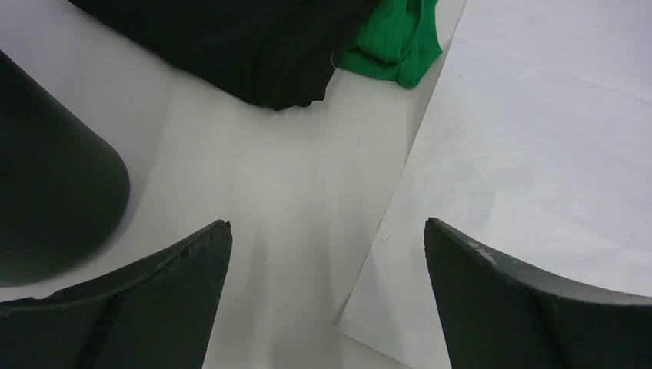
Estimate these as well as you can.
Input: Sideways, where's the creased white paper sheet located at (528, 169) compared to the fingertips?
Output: 13.7 centimeters right
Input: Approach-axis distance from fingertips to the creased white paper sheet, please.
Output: about 7.0 centimeters
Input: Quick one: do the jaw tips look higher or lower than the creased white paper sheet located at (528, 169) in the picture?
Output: lower
